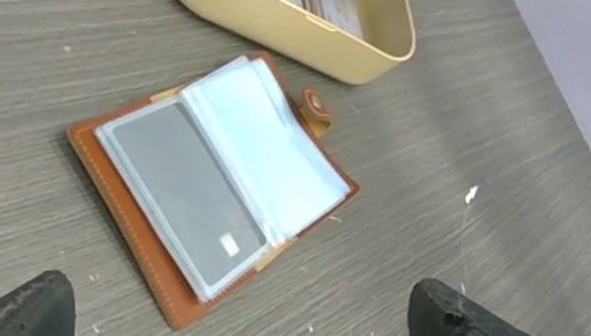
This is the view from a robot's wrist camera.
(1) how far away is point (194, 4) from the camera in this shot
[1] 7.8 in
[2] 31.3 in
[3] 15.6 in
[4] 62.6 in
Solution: 3
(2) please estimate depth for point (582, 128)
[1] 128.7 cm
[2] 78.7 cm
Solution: 2
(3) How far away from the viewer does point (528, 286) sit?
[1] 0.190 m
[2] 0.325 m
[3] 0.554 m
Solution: 3
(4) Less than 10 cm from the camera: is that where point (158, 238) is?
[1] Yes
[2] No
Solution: 2
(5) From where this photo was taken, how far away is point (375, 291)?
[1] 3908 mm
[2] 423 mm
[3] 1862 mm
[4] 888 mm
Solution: 2
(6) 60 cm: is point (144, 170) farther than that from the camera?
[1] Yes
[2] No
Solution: 2
